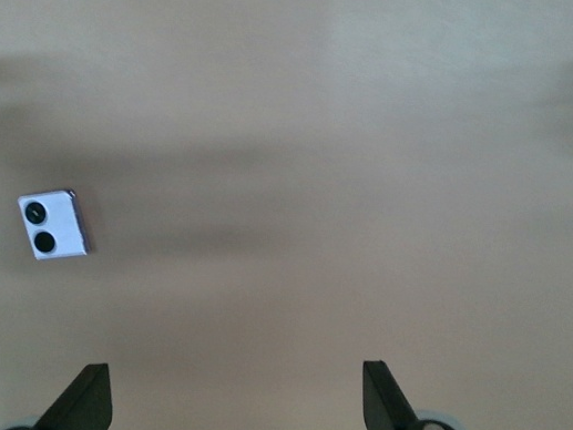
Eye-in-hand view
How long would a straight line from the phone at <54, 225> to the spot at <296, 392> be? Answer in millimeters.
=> 386 mm
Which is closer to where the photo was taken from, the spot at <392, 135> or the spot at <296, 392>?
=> the spot at <392, 135>
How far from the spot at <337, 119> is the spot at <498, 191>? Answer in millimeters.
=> 193 mm
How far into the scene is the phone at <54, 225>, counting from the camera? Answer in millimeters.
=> 532 mm
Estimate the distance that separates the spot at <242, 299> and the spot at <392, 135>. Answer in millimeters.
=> 273 mm
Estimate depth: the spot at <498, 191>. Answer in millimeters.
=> 478 mm
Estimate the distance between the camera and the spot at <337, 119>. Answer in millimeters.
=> 477 mm
